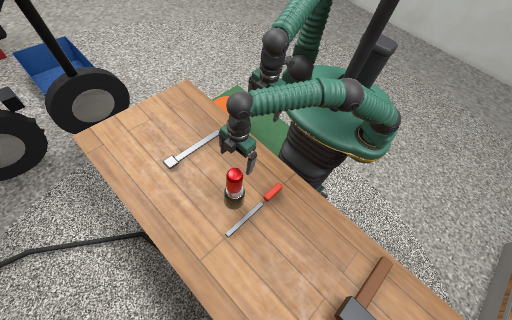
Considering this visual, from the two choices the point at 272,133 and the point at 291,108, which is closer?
the point at 291,108

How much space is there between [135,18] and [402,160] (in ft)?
12.120

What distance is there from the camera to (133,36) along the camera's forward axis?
3.071 m

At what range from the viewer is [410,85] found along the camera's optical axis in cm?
315.1

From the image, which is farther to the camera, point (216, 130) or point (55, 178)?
point (55, 178)

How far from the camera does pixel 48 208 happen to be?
6.090 ft

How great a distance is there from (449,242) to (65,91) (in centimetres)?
324.7

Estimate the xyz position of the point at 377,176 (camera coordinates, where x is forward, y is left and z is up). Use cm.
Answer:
(234.0, -115.2, -15.7)

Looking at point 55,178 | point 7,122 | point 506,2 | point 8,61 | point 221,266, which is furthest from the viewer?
point 506,2

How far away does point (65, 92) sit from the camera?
1.808m

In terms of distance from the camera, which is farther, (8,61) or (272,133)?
(8,61)

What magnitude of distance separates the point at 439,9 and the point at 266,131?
322.7 cm

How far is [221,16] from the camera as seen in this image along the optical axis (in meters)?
3.534

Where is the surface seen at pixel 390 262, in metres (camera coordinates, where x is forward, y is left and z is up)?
(1.040, -0.567, -0.432)

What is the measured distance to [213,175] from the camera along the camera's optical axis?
1202mm

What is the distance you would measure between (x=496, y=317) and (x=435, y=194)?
0.981 m

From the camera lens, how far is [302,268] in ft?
3.338

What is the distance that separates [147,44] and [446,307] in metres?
3.538

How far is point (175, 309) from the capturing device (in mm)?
1604

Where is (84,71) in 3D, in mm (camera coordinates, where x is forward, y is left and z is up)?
(1840, 1279, 660)

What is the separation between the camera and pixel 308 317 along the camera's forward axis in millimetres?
926

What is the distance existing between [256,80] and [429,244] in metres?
2.114

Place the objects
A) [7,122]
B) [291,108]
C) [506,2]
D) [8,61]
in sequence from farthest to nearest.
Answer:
[506,2] > [8,61] > [7,122] > [291,108]
